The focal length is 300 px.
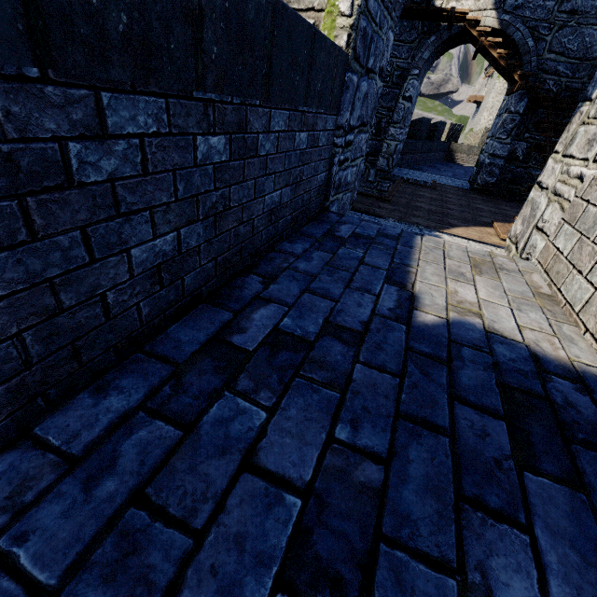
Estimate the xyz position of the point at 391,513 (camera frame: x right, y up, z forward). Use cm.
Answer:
(34, -78, 108)

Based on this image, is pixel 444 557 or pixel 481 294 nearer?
pixel 444 557

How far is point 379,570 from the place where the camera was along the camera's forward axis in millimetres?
938

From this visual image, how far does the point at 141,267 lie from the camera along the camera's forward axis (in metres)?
1.46

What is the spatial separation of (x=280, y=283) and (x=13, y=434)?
64.8 inches

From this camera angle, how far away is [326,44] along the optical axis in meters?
2.58

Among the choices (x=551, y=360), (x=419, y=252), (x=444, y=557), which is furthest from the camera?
(x=419, y=252)

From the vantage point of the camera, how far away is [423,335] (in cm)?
202

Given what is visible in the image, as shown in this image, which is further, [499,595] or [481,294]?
[481,294]

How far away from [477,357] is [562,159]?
4.11m

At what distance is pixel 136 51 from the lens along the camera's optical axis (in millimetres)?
1104

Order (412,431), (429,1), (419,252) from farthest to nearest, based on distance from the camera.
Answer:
1. (429,1)
2. (419,252)
3. (412,431)

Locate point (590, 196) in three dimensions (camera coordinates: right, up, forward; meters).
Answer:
(2.77, 0.97, 2.84)

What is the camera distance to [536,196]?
15.0 feet

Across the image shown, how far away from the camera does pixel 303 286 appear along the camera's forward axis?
7.66 ft

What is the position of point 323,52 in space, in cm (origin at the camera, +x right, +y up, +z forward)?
(21, 211, 256)

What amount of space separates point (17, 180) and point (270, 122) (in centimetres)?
165

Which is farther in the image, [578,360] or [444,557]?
[578,360]

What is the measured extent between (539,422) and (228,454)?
62.1 inches

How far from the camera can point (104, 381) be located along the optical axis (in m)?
1.37

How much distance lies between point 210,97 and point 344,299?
4.93 feet

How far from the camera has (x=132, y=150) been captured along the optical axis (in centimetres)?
122

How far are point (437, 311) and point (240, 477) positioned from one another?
1859 millimetres
